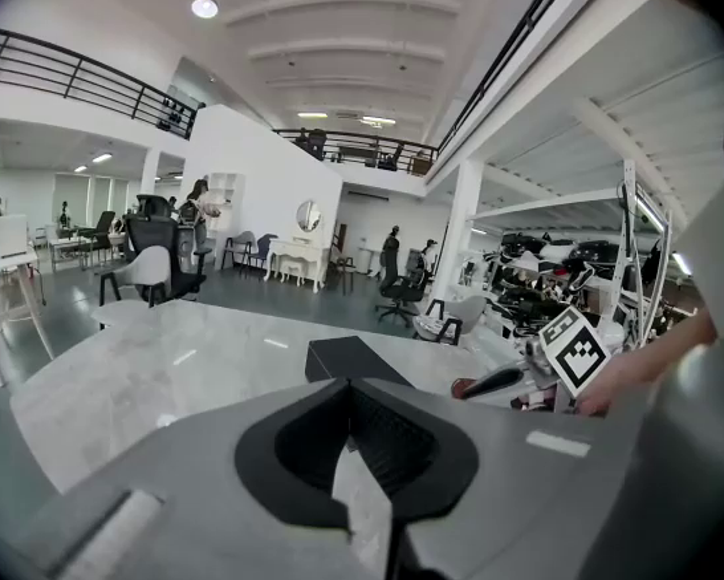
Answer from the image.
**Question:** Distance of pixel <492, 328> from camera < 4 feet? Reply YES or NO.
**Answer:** NO

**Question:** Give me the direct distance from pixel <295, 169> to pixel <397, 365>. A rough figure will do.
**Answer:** About 13 feet.

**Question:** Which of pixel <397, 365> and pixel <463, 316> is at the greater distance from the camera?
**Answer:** Pixel <463, 316> is further away.

